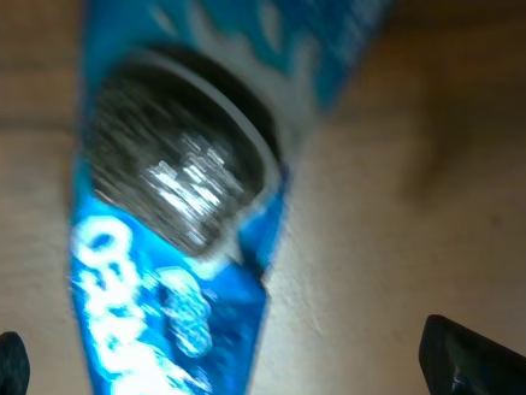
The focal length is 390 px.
<question>How far would my fingertips travel in a straight line to get to the blue packet? Give it in m. Roughly is fine.</question>
<answer>0.07 m</answer>
